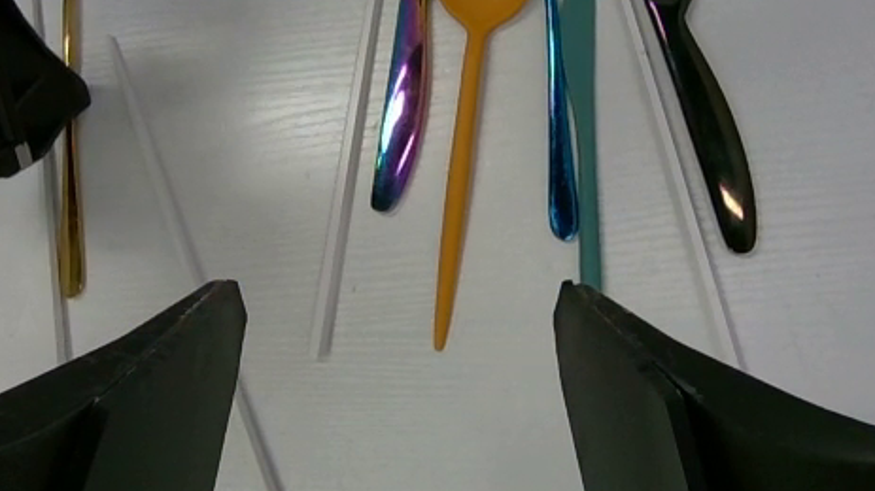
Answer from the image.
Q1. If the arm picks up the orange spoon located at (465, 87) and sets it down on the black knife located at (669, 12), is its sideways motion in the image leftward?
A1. no

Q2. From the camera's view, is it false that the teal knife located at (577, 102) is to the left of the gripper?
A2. yes

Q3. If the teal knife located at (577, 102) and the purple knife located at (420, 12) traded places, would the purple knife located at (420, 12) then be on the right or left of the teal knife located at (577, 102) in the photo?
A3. right

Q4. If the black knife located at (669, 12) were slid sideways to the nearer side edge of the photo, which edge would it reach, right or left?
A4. right

